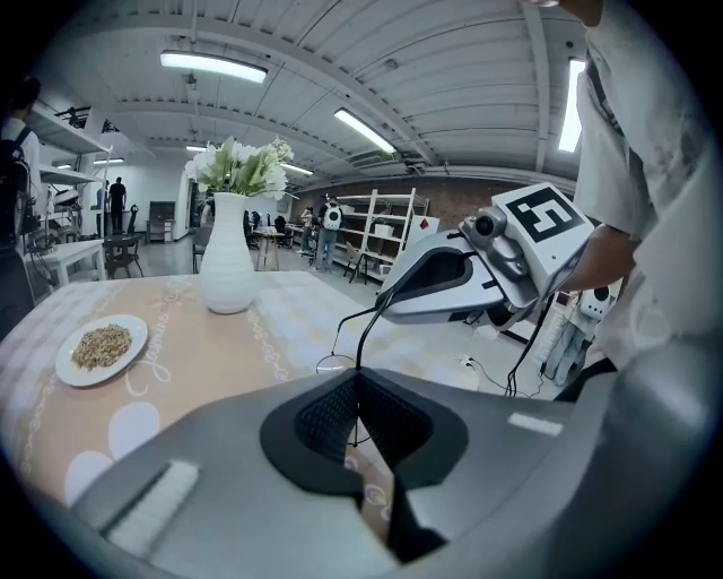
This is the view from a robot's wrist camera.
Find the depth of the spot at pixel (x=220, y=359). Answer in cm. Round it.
17 centimetres.
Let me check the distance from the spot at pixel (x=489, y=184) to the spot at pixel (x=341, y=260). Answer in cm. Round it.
Roughly 360 centimetres.
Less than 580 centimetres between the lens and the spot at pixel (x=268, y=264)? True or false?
True.
